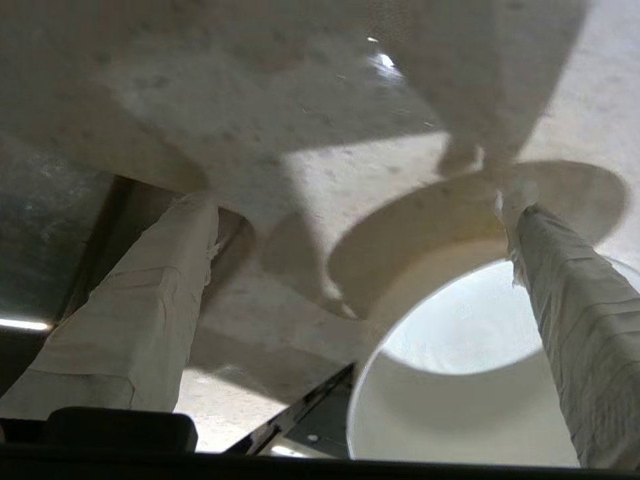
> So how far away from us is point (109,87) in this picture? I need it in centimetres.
11.0 cm.
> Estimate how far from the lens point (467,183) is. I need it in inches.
5.9 in.
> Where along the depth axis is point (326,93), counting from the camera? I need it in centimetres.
11.8 cm.
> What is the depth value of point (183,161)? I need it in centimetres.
12.9 cm.
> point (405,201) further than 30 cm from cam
No.
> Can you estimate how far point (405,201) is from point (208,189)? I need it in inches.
2.7 in.
